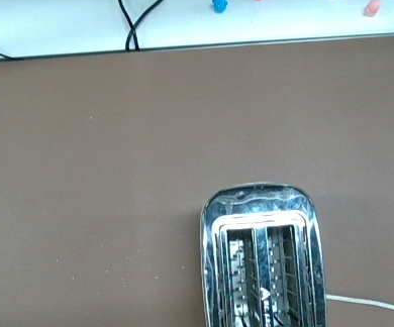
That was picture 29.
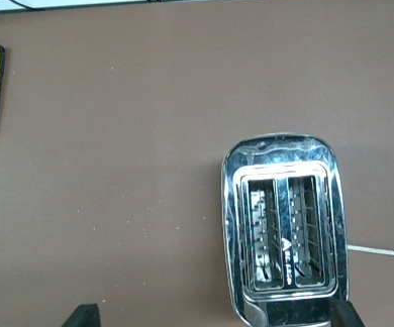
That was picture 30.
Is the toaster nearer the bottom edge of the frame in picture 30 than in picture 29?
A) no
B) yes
A
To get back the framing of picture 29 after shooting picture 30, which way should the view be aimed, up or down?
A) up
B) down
A
